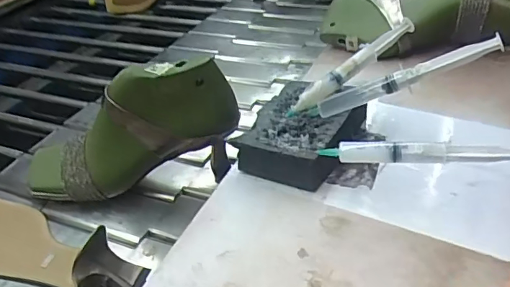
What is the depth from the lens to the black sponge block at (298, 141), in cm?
46.1
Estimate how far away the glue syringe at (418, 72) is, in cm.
42.6
